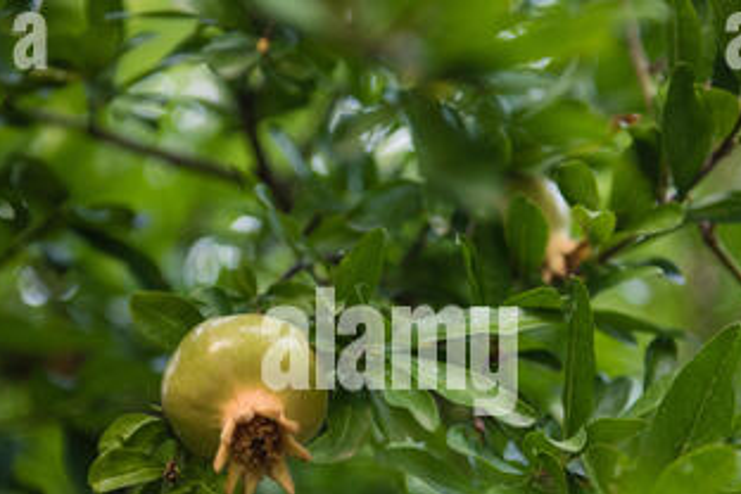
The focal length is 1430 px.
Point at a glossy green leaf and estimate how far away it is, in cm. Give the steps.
Pixel: (578, 362)
Endpoints: (573, 433), (580, 281)
Size in the image = sqrt((580 - 573)^2 + (433 - 281)^2) = 152 px
Actual size: about 5.9 cm
Distance = focal length * actual size / size in the image = 1430 * 5.9 / 152 = 55.5 cm
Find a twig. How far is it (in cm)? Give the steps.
Pixel: (136, 146)
Endpoints: (13, 110), (245, 181)
Size in the image = sqrt((245 - 13)^2 + (181 - 110)^2) = 243 px
Actual size: about 13.2 cm
Distance = focal length * actual size / size in the image = 1430 * 13.2 / 243 = 77.7 cm
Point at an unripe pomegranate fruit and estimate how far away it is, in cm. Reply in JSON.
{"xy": [243, 397], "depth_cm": 54.4}
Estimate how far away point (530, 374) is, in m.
0.64
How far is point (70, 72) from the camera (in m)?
0.70
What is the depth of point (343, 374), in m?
0.57
